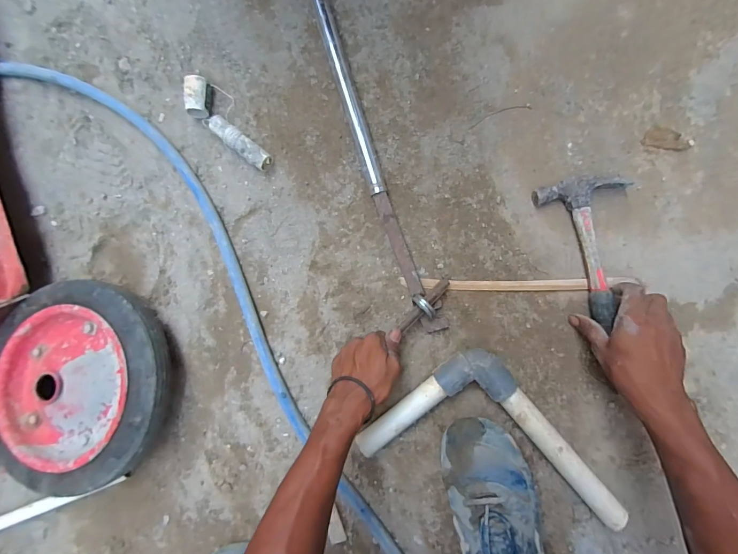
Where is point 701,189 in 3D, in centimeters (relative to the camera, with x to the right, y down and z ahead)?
(42.4, -11.2, 46.1)

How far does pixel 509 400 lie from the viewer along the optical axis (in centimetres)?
45.4

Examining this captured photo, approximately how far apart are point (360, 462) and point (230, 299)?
305mm

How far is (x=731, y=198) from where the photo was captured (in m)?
0.45

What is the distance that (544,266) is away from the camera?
48.6cm

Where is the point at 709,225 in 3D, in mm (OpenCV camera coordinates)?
(430, -65, 456)

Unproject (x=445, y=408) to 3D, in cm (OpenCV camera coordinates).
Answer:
(10.6, 18.1, 49.9)

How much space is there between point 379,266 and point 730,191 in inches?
17.87

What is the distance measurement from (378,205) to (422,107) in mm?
155

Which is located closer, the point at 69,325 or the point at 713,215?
the point at 713,215

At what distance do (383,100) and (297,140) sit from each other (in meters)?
0.14

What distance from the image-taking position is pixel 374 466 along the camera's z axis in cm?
51.0

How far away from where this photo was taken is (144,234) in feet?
1.86

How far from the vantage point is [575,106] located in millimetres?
484

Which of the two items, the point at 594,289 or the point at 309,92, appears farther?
the point at 309,92

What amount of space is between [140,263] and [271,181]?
245 mm

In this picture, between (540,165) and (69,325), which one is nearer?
(540,165)

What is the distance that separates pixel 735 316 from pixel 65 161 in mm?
976

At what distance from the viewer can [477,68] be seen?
1.652ft

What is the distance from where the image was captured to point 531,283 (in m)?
0.49

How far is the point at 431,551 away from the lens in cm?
49.6
